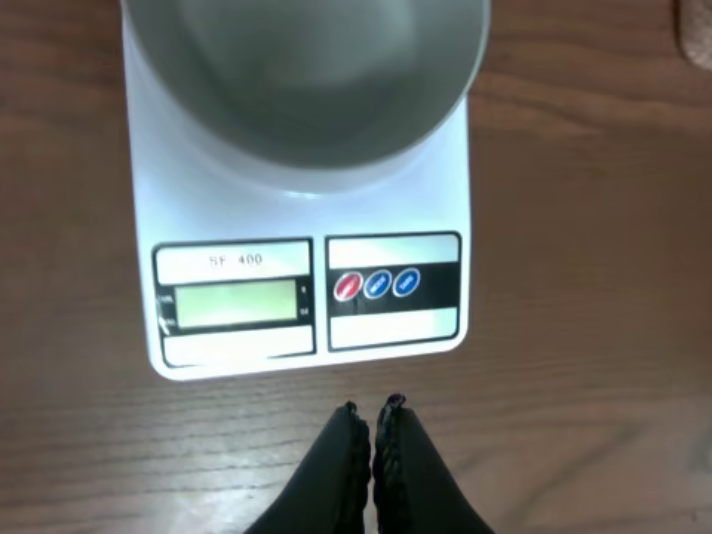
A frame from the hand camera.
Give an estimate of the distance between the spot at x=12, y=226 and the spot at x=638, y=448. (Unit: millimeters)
360 millimeters
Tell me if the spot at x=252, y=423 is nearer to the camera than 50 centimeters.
Yes
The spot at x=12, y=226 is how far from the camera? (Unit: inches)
8.4 inches
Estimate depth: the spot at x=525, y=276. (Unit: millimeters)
269 millimeters
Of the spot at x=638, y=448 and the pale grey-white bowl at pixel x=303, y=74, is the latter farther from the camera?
No
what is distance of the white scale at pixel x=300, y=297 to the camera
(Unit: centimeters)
22.4 centimeters
